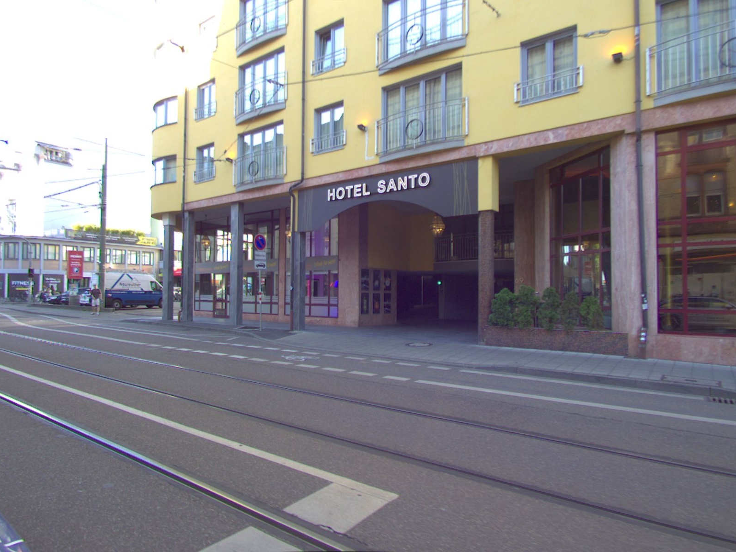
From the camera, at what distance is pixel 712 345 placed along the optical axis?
9623mm

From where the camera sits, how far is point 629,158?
1055 centimetres

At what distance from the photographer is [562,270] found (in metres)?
12.9

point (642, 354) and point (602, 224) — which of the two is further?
point (602, 224)

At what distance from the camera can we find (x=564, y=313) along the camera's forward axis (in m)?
11.3

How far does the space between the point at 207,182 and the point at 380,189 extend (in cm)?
921

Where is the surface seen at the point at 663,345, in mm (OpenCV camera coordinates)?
(6185, 1419, 10055)

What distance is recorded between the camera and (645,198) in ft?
33.8

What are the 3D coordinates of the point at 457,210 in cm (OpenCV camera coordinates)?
(244, -175, 1282)

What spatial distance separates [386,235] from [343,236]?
2183 mm

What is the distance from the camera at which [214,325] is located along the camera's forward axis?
20.0 metres

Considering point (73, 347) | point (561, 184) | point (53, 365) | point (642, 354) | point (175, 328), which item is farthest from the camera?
point (175, 328)

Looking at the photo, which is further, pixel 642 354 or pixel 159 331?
pixel 159 331

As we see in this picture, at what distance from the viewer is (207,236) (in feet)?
72.8

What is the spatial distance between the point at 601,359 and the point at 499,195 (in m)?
4.79

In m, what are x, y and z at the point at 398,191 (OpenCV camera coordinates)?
(0.91, -2.48, 13.84)

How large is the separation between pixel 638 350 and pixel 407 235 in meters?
12.3

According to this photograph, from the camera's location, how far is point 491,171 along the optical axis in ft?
40.4

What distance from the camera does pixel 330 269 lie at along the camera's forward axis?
19.0 meters

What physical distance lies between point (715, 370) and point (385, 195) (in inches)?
351

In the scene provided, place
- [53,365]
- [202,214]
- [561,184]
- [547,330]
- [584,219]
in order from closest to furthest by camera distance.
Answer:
[53,365] < [547,330] < [584,219] < [561,184] < [202,214]

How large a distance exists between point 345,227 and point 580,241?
8544mm

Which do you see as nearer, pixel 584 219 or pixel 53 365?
pixel 53 365
